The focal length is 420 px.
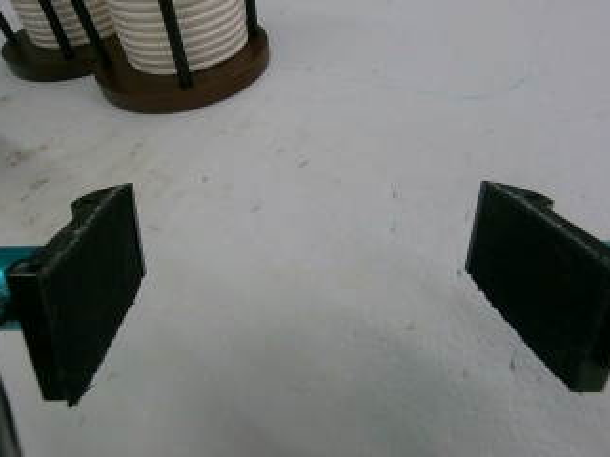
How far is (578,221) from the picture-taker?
15.4 centimetres

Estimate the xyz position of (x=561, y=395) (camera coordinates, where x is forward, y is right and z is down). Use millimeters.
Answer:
(115, 68, 44)

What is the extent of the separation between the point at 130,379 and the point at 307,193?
9.6cm

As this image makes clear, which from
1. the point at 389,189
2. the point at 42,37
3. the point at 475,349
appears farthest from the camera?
the point at 42,37

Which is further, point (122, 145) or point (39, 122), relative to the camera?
point (39, 122)

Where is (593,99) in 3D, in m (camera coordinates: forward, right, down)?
(0.202, 0.133, -0.060)

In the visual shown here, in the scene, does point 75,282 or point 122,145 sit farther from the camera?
point 122,145

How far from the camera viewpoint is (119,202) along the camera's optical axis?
9.1 centimetres

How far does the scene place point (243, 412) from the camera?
11.6cm

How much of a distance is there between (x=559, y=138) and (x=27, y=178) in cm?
24.6

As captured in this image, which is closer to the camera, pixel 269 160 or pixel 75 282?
pixel 75 282

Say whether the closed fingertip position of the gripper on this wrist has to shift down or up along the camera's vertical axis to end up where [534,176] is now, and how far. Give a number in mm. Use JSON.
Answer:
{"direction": "up", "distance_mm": 27}

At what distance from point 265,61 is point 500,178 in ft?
0.483

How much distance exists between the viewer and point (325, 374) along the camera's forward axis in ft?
0.399

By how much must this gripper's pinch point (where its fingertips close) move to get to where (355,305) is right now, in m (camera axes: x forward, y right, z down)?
(0.024, 0.016, 0.019)

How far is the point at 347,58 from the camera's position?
0.812 ft

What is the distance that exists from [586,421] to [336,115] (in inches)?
6.09

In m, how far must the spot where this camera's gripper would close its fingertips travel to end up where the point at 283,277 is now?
0.035

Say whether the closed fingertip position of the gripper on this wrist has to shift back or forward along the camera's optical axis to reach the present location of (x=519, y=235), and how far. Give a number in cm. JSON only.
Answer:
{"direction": "back", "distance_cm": 2.4}

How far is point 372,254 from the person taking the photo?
15.0 cm

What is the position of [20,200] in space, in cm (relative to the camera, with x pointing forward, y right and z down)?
(18.2, -13.3, -1.3)

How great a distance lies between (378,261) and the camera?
14.7cm

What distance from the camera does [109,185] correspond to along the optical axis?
0.185 meters

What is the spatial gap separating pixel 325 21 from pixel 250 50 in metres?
0.074

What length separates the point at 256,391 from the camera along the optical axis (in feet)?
0.391

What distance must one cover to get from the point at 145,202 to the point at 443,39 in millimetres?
200

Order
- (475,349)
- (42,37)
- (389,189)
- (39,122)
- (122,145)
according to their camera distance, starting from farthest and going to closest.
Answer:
(42,37) > (39,122) > (122,145) > (389,189) > (475,349)
